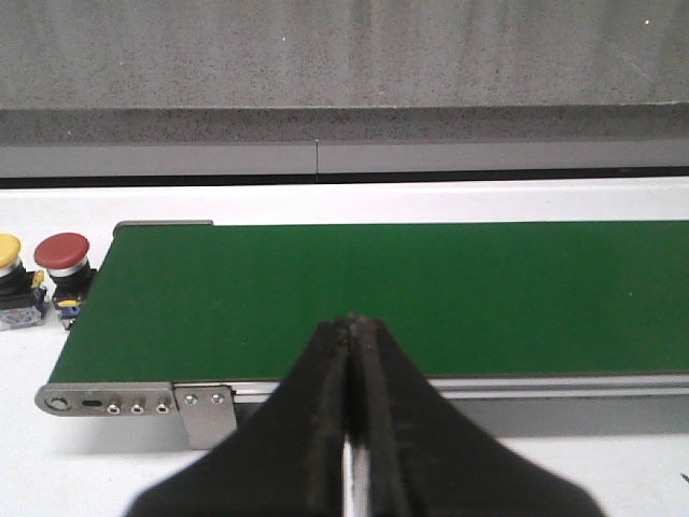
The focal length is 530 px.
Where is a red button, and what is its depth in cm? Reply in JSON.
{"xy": [60, 252], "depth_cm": 39.6}
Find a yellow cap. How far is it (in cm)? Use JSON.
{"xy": [11, 245], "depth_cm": 40.2}
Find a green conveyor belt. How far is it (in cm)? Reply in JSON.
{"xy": [489, 298], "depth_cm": 37.5}
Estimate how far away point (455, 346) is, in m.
0.34
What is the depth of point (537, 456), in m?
0.36
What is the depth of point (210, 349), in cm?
33.8
